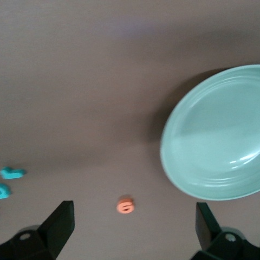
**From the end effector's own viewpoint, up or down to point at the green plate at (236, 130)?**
up

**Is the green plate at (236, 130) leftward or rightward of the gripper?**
right

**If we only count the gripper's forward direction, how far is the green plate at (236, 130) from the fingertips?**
approximately 123 mm

